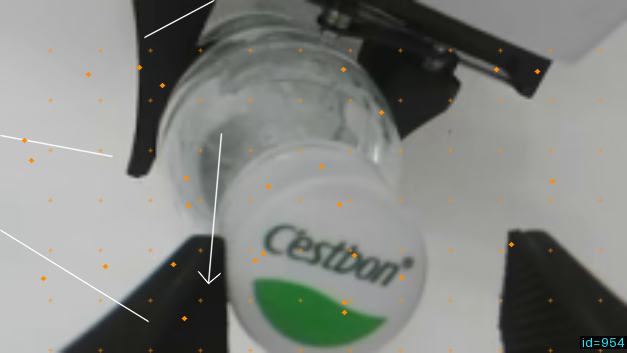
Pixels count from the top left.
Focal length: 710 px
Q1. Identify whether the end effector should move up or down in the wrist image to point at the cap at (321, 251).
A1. up

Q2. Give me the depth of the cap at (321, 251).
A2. 0.098 m

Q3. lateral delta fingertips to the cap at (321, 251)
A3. left 0.007 m

